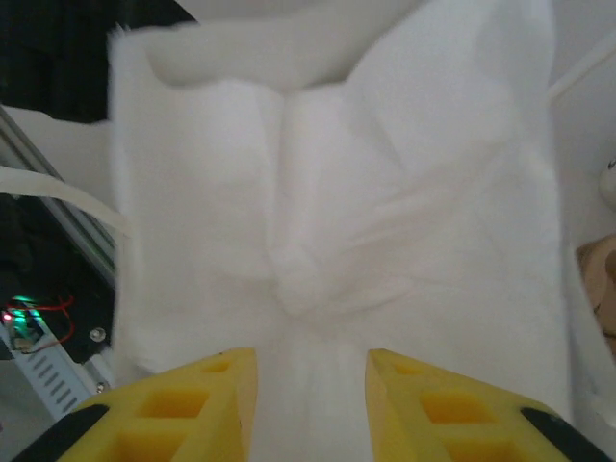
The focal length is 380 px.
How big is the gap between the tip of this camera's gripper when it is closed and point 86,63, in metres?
0.15

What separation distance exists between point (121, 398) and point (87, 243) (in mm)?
395

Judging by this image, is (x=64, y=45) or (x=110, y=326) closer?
(x=64, y=45)

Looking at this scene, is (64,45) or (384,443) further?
(64,45)

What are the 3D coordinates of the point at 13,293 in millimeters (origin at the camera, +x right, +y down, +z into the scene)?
(-255, 54, 326)

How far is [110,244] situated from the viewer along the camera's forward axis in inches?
15.96

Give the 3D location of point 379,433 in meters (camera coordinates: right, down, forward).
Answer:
(0.015, 0.042, 0.079)

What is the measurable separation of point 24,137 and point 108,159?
0.12 m

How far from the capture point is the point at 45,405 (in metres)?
0.37

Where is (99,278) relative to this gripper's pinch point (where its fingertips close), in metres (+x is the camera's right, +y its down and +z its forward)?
(-0.217, 0.016, 0.299)

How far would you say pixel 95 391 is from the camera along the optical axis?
0.37 meters

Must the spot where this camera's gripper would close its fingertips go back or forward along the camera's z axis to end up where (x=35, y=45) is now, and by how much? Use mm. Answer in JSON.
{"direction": "forward", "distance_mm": 51}

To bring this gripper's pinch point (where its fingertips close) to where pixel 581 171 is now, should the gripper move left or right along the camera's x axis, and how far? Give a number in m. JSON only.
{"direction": "right", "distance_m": 0.273}

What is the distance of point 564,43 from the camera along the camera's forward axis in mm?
411

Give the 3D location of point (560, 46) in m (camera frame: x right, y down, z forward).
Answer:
(0.279, -0.202, 0.410)

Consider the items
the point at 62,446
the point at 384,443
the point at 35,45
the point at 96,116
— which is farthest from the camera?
the point at 96,116

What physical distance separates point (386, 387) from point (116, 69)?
16.2cm

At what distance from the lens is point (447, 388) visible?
71 millimetres

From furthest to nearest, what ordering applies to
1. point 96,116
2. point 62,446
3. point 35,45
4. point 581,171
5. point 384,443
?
1. point 581,171
2. point 96,116
3. point 35,45
4. point 384,443
5. point 62,446

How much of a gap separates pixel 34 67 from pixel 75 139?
34.7 cm

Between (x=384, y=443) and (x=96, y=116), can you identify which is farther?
(x=96, y=116)

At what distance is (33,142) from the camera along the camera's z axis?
1.484 ft

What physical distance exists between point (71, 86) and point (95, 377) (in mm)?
317

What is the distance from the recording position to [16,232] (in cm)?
30.1

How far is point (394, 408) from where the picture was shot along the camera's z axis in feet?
0.22

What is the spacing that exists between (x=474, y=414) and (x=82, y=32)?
0.613 ft

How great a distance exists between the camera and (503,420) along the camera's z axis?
6.0 cm
